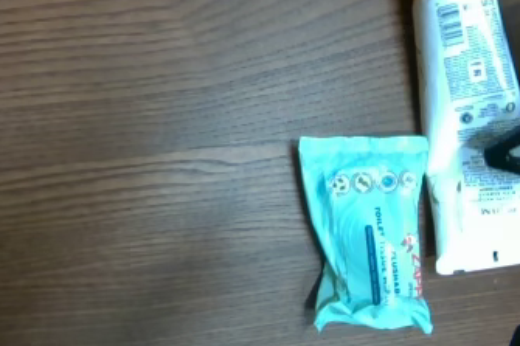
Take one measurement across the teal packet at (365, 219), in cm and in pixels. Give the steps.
Physical span ≈ 12.1 cm
Edge pixels: (363, 137), (368, 326)
Span in the image = √((368 - 363)² + (326 - 137)²) = 189 px
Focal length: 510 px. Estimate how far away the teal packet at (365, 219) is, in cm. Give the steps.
Distance = focal length · physical span / span in the image = 510 · 12.1 / 189 = 32.7 cm
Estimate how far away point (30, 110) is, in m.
0.323
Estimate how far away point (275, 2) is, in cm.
34.4
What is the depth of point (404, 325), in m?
0.323
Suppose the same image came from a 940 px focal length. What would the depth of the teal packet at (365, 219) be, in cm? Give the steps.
Distance = focal length · physical span / span in the image = 940 · 12.1 / 189 = 60.2 cm
